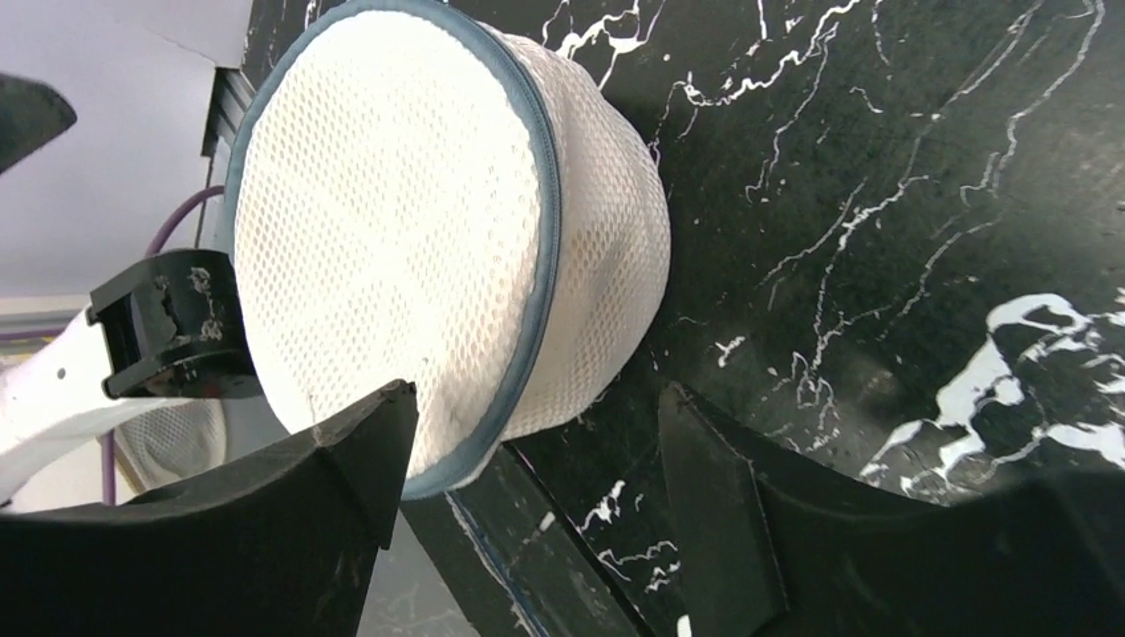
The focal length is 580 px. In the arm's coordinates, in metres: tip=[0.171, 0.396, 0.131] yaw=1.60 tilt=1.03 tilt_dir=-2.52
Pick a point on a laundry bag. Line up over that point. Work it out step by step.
Laundry bag: at (447, 209)
Going straight down, the gripper lands at: (733, 350)
Gap right in the image ≈ -0.030 m
Gap up in the image ≈ 0.049 m
Image right, in the arm's axes = (cos(yaw), sin(yaw)) = (cos(1.60), sin(1.60)) = (-0.029, 1.000)
Image up, in the arm's axes = (-sin(yaw), cos(yaw)) = (-1.000, -0.029)
Move = gap right · image right + gap up · image up = -0.030 · (-0.029, 1.000) + 0.049 · (-1.000, -0.029) = (-0.048, -0.031) m
New position = tip + move = (0.171, 0.396) + (-0.048, -0.031) = (0.123, 0.365) m
Length of the move = √((-0.048)² + (-0.031)²) = 0.057 m
Lined up before moving (within 0.02 m)? 0.057 ≥ 0.02, so no
